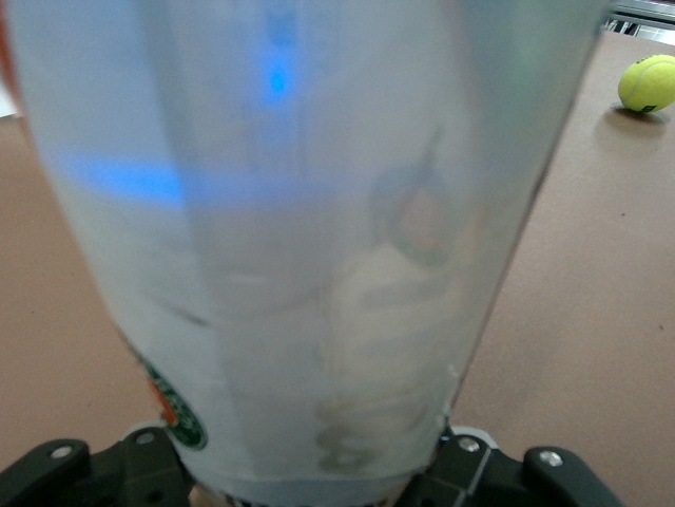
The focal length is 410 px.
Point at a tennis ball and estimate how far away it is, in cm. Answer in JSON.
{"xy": [648, 81], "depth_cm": 49.6}
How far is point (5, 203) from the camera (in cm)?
29.0
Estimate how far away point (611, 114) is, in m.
0.521
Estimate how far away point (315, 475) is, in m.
0.091
